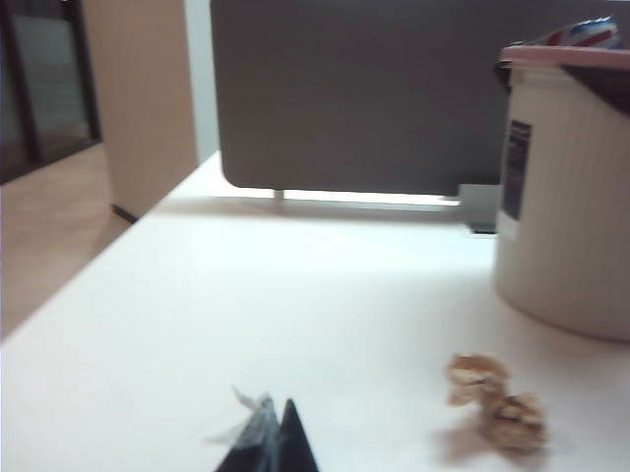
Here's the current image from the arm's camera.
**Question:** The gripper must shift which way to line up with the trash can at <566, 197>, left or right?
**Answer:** right

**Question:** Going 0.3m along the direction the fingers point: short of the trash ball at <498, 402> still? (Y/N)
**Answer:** N

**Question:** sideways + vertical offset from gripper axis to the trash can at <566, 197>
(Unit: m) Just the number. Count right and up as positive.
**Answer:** 0.225, -0.085

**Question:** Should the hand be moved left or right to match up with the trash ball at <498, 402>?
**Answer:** right

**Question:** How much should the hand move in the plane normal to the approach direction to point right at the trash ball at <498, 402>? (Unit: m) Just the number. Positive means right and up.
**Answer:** 0.131, -0.176

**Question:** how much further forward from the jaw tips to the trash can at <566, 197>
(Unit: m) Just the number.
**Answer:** 0.310

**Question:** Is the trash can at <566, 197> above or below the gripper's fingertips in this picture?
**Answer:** above

